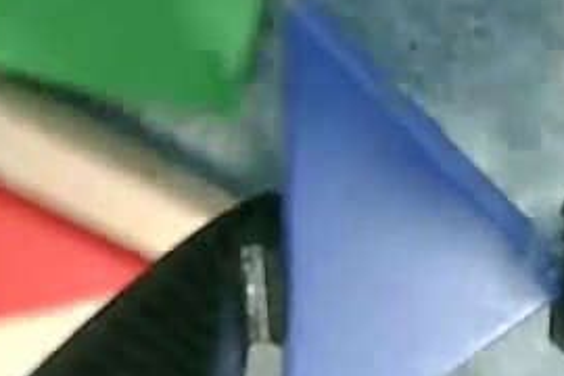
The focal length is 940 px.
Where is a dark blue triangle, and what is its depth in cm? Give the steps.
Position in the image: (412, 260)
Edge pixels: (285, 244), (544, 244)
Span in pixels = 544 - 285 = 259 px
Physical span ≈ 3.1 cm
Distance from the camera = focal length × physical span / span in pixels = 940 × 3.1 / 259 = 11.3 cm
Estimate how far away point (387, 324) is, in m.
0.11
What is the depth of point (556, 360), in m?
0.15
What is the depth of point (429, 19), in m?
0.13
